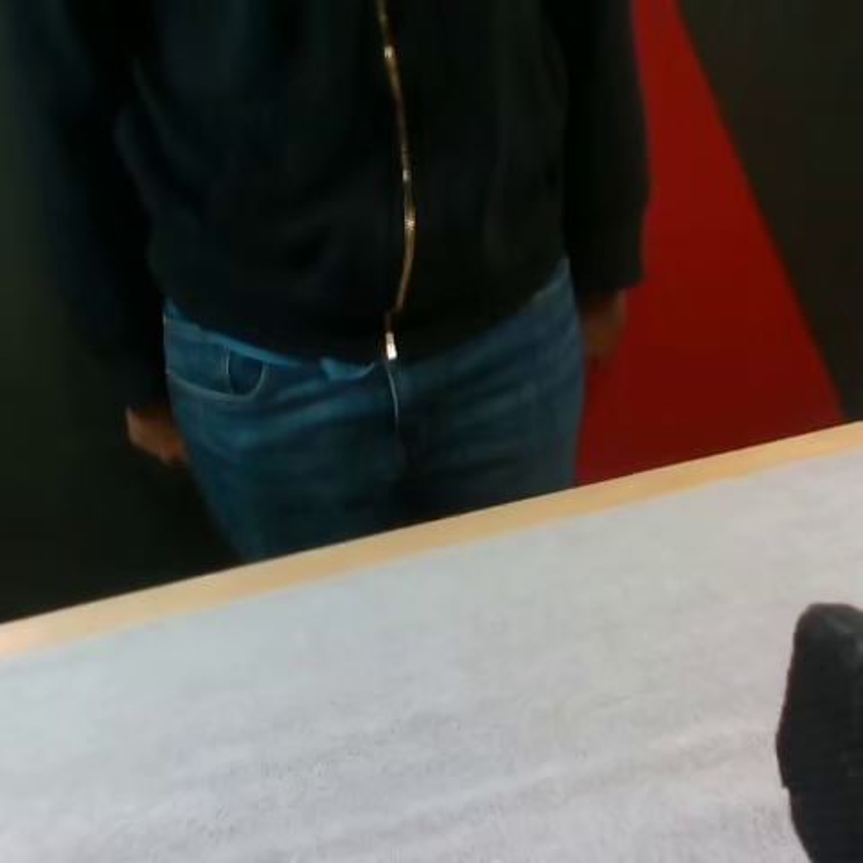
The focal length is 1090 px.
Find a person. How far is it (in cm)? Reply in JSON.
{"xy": [378, 270], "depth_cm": 81.0}
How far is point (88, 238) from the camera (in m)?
0.886
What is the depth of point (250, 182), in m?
0.778
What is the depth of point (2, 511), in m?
1.209
